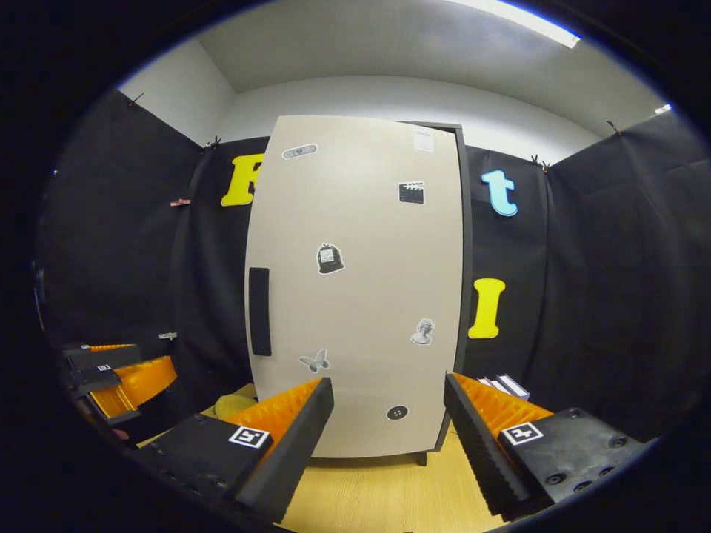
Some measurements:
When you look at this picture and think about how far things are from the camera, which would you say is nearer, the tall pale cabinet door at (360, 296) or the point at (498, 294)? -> The tall pale cabinet door at (360, 296)
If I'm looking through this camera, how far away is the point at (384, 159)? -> 37.0 cm
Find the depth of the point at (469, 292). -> 38.2 cm
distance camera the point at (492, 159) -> 99.8 cm
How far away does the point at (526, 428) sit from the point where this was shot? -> 5.1 cm
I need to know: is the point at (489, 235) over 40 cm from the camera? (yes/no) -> Yes
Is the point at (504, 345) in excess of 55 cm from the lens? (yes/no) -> Yes
